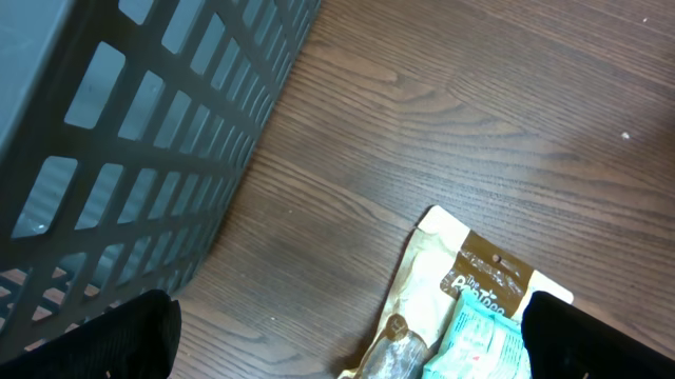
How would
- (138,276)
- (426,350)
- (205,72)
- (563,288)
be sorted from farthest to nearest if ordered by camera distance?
(563,288)
(426,350)
(138,276)
(205,72)

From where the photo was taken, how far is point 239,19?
0.178m

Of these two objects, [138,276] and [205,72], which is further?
[138,276]

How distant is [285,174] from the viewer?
0.336m

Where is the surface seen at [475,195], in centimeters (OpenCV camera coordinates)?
(12.8, 0.5, 32.5)

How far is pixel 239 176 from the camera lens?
12.55 inches

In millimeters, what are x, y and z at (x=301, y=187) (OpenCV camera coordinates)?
(-38, -3, 335)

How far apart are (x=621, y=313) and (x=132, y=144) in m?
0.407

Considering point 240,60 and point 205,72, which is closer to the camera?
point 205,72

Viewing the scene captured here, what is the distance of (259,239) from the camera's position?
33.5 centimetres

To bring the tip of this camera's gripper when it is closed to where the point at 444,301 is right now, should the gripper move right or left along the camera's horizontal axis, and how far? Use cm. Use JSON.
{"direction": "right", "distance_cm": 9.4}

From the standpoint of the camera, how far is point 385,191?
33.0 cm

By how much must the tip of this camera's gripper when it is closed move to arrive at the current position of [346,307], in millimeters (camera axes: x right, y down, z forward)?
(7, 79, 232)

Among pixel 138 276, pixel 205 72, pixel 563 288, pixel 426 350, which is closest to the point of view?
pixel 205 72

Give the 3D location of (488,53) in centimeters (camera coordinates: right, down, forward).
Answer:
(14.4, -13.3, 32.9)

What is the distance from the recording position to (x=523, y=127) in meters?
0.324

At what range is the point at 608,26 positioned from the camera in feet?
1.060

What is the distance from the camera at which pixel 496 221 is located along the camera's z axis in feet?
1.058

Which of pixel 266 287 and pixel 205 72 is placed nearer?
pixel 205 72

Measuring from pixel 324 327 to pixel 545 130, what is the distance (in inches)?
11.16

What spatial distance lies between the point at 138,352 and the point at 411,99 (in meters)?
0.306

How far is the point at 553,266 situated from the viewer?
12.50 inches

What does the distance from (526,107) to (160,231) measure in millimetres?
327

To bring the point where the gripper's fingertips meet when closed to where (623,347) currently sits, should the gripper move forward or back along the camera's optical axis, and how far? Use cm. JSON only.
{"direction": "back", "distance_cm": 3.2}

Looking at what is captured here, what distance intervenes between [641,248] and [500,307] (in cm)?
14.5

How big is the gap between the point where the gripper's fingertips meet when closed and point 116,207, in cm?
11.5

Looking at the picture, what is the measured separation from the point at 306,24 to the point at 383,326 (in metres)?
0.279
